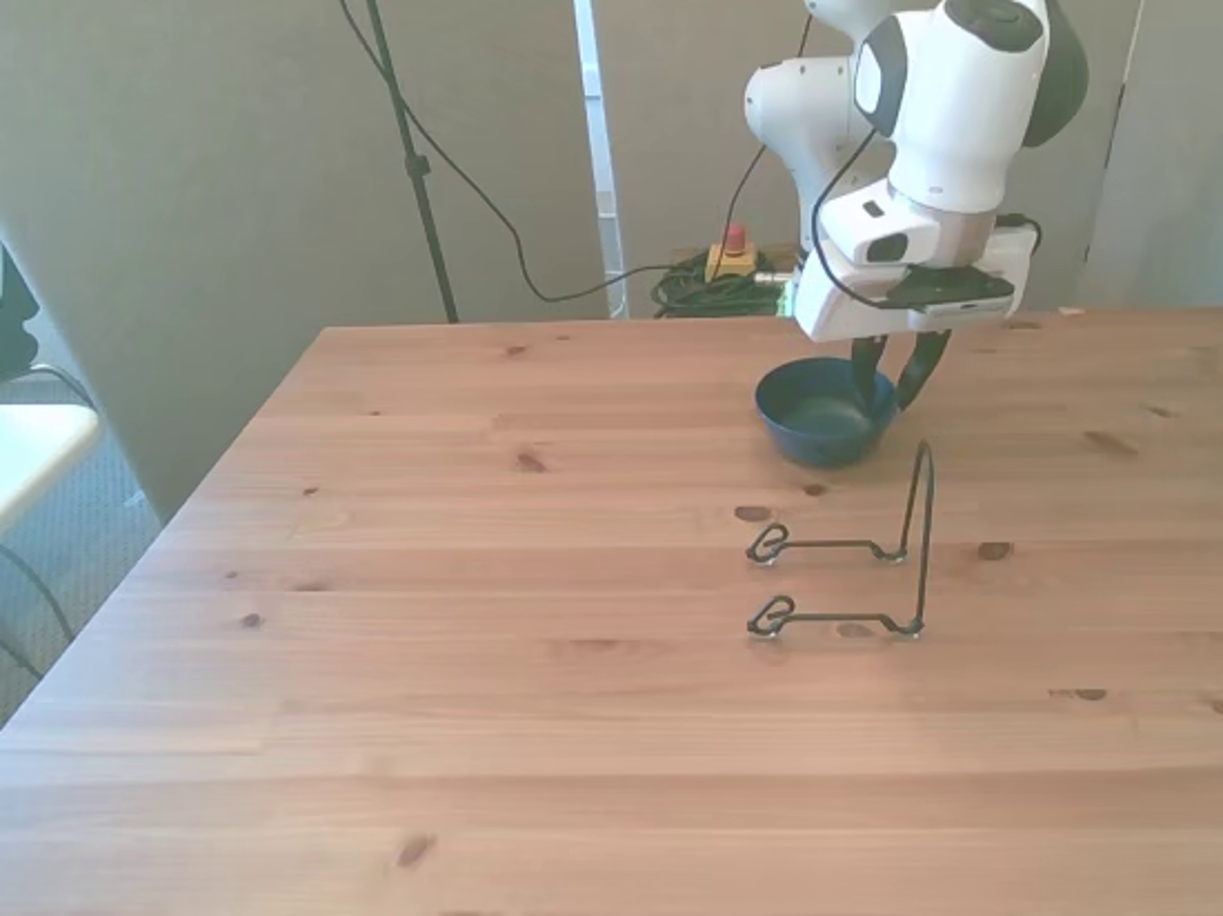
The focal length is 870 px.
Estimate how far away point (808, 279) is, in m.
0.678
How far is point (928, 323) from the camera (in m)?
0.715
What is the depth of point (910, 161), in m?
0.623
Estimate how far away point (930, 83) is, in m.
0.584
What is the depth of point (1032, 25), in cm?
56.8
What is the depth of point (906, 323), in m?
0.707
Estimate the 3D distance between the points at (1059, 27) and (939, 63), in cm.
15.7
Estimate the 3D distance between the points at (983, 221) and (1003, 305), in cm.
12.1
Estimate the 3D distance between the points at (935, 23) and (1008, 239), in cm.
19.3
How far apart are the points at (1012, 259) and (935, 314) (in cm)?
7.5
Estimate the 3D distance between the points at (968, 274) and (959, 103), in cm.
16.3
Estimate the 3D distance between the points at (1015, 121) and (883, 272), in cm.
13.7
